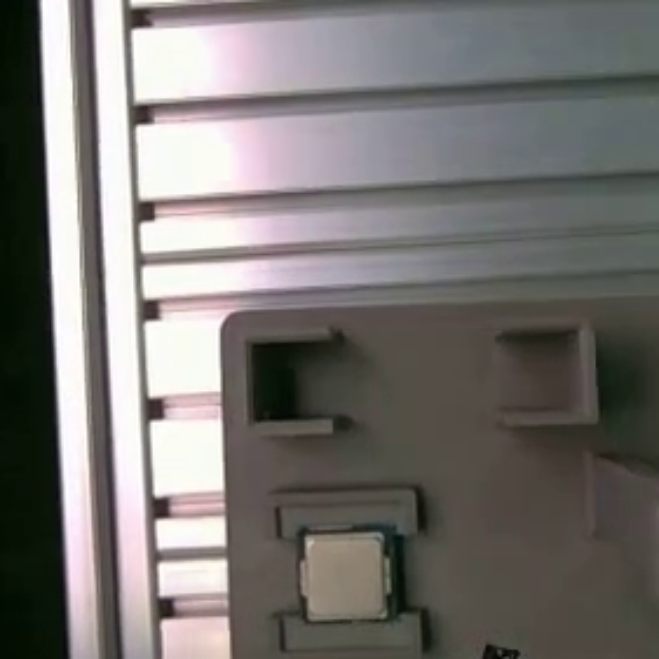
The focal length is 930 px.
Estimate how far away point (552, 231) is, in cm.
37.9
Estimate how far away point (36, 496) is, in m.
1.232
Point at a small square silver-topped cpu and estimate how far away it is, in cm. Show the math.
Location: (348, 564)
Endpoints: (301, 576), (390, 576)
Apparent span = 390 - 301 = 89 px
True span: about 3.4 cm
Distance = focal length * true span / apparent span = 930 * 3.4 / 89 = 35.5 cm
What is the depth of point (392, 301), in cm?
37.8
